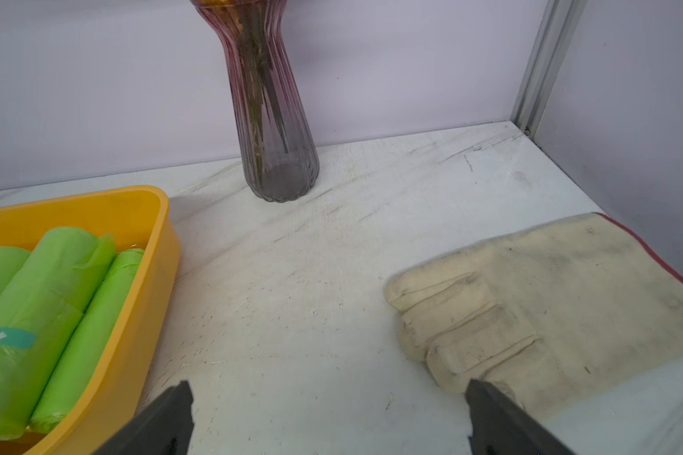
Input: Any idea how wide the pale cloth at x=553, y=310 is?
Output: 0.149 m
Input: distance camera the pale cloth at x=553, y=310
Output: 0.251 m
